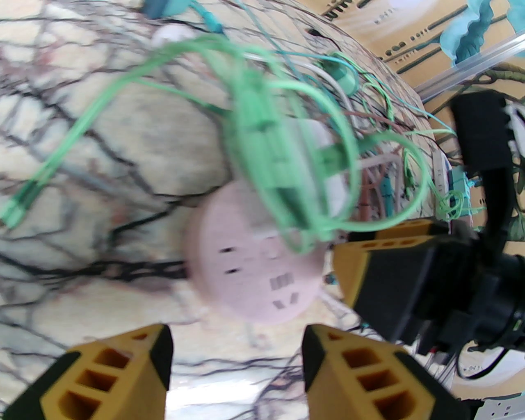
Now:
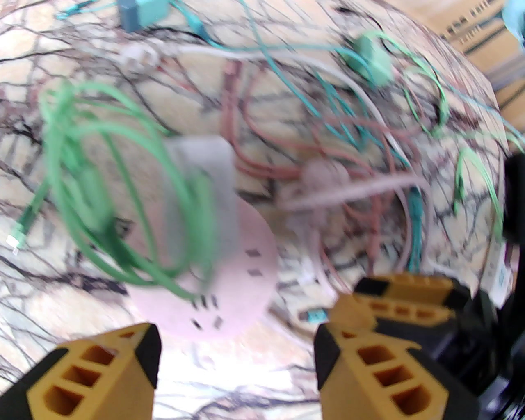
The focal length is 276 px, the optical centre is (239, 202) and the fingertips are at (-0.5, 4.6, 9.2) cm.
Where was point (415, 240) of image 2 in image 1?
[388, 212]
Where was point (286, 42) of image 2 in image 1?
[278, 52]
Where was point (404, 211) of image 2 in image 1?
[376, 192]
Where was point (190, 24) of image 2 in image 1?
[208, 23]
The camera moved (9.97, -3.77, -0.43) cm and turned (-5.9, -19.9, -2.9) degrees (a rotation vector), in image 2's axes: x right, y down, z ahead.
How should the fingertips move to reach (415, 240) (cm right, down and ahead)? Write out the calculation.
In image 1: (388, 212)
Lens distortion: small
With the camera's turn undone = (388, 212) rotated by (5.9, 19.9, 2.9) degrees = (548, 195)
Shift in x = 548 - 415 = 133 px
Pixels from centre = 548 - 239 = 309 px
Depth = (focal length * move right - pixels from centre * move ahead) / shift = (276 * 9.97 - 309 * (-0.43)) / 133 = (2751.72 - (-132.87)) / 133 = 2884.59 / 133 = 21.7 cm
Right of the camera: about 16.7 cm
Down from the camera: about 3.6 cm
Offset = (right, down, depth) - fingertips = (16.7, 3.6, 21.7) - (-0.5, 4.6, 9.2) = (17.2, -1.0, 12.5) cm
Is that point where the fingertips would close? no
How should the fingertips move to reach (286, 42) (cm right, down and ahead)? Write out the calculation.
In image 1: (278, 52)
Lens distortion: small
With the camera's turn undone = (278, 52) rotated by (5.9, 19.9, 2.9) degrees = (403, -5)
Shift in x = 403 - 286 = 117 px
Pixels from centre = 403 - 239 = 164 px
Depth = (focal length * move right - pixels from centre * move ahead) / shift = (276 * 9.97 - 164 * (-0.43)) / 117 = (2751.72 - (-70.52)) / 117 = 2822.24 / 117 = 24.1 cm
Right of the camera: about 4.7 cm
Down from the camera: about -16.3 cm
Offset = (right, down, depth) - fingertips = (4.7, -16.3, 24.1) - (-0.5, 4.6, 9.2) = (5.2, -20.9, 14.9) cm
Is that point where the fingertips would close? no
